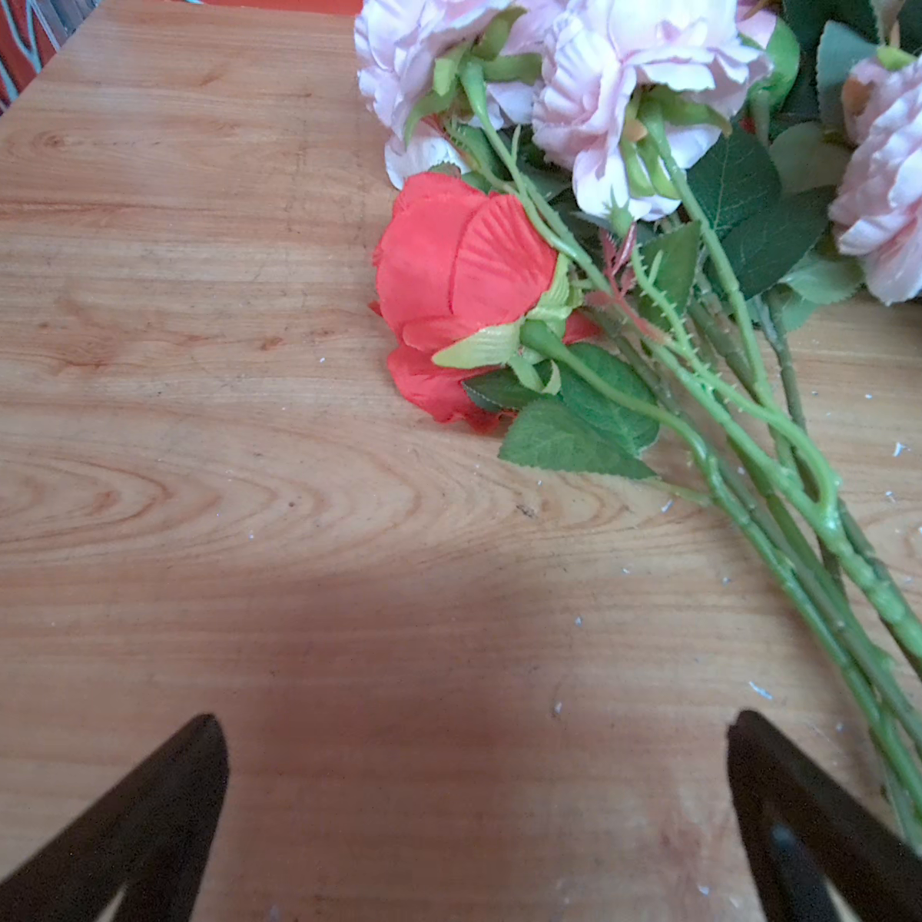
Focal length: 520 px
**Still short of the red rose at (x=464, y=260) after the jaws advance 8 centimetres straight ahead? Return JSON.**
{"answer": true}

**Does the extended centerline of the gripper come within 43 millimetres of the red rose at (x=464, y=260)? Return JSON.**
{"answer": false}

